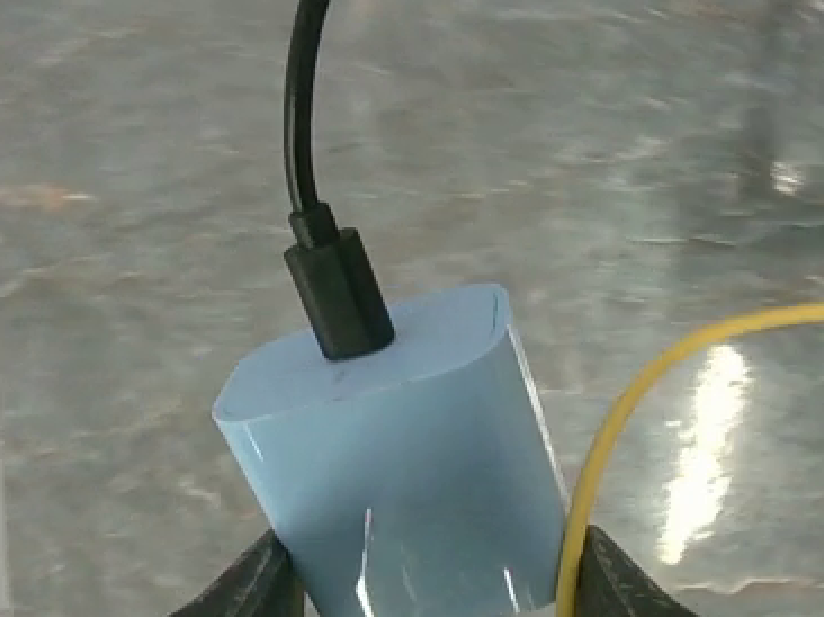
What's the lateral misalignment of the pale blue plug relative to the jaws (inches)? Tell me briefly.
Approximately 0.2 in left.
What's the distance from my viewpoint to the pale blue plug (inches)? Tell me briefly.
Somewhere near 4.7 in.
